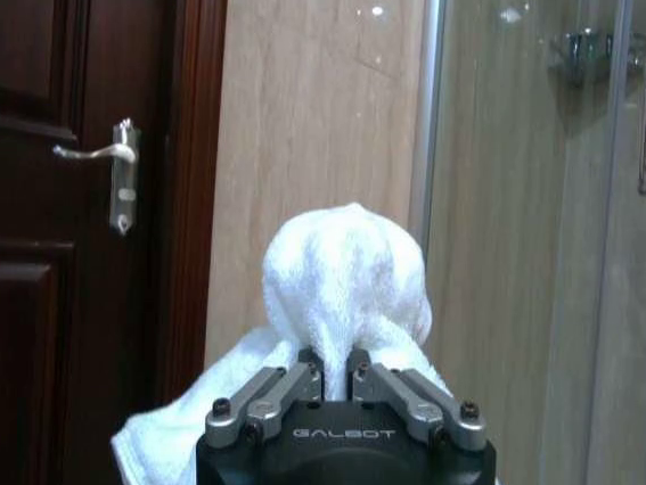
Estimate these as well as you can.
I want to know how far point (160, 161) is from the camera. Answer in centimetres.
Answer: 64.6 cm
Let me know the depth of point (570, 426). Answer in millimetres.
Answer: 646 mm
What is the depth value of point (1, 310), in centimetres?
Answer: 56.9 cm
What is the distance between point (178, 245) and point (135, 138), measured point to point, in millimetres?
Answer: 172 mm
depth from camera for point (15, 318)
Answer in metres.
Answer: 0.578 m
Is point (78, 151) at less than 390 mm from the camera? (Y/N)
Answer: N
